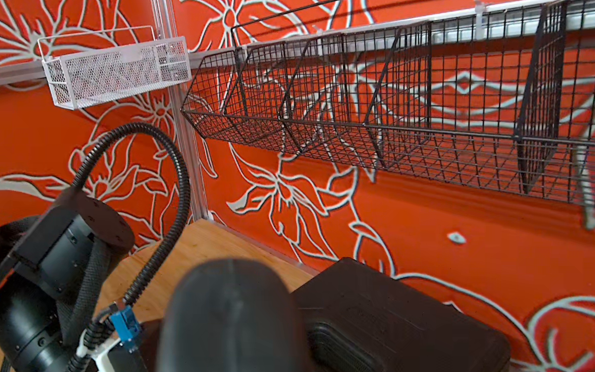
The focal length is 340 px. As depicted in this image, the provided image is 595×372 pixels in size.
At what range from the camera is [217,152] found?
826mm

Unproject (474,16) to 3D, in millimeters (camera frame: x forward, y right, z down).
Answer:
(377, 172, -161)

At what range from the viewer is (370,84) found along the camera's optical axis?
51.2cm

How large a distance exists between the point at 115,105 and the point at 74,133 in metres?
0.112

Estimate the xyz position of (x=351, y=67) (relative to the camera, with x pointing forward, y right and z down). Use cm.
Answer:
(52.0, 7.4, -16.4)

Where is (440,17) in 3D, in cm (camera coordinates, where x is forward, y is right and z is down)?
(39.6, 14.8, -17.1)

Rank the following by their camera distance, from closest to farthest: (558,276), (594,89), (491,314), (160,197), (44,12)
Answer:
(594,89), (558,276), (491,314), (44,12), (160,197)

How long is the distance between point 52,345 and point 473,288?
1.659ft

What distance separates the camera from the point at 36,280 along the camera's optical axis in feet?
0.763

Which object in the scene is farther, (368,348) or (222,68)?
(222,68)

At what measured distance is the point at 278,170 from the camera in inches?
27.66

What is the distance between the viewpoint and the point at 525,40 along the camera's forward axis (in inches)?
15.46

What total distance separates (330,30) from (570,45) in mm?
262

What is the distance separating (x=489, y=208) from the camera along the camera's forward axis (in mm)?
478

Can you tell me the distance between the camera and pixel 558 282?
1.515 ft

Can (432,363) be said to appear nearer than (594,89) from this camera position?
No

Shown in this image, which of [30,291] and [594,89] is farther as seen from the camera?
[594,89]

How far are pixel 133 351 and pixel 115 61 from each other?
1.746 feet

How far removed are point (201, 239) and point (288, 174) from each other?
291 millimetres

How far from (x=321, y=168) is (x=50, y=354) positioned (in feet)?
1.576

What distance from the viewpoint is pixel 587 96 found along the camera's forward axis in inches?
15.08

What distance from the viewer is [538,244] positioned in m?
0.460

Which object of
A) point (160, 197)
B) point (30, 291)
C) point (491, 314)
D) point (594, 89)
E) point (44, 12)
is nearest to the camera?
point (30, 291)
